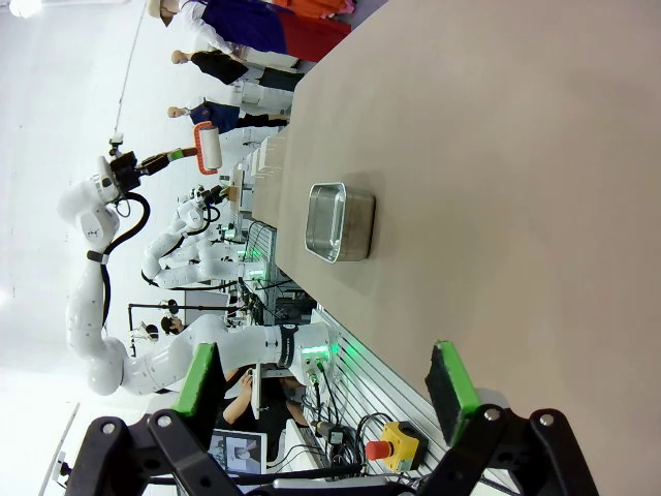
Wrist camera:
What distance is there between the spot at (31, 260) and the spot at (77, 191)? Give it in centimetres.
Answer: ~388 cm.
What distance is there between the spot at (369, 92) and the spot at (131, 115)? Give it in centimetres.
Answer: ~383 cm.
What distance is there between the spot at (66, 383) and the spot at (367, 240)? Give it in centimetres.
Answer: ~469 cm.
